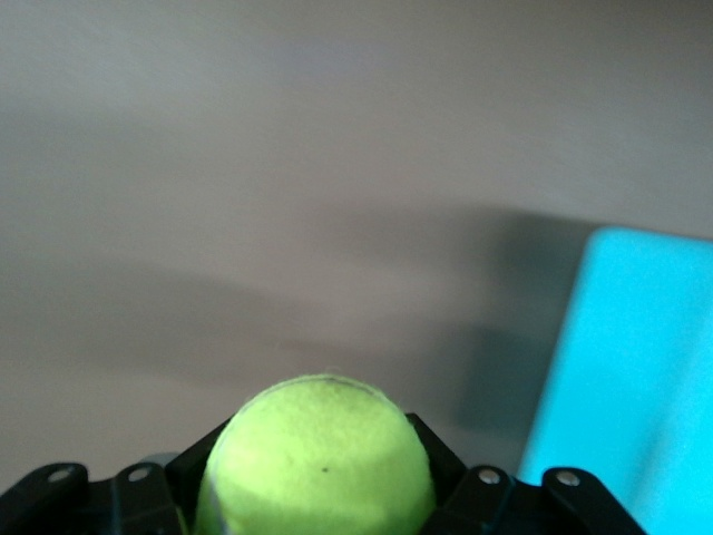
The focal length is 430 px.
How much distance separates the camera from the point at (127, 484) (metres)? 0.098 m
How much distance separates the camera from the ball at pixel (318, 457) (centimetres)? 10.8 cm
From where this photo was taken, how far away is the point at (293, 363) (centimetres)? 25.4 cm
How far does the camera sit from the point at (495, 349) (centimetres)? 25.6 cm
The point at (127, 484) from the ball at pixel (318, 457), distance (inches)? 1.7 in
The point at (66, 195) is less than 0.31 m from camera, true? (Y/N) Y
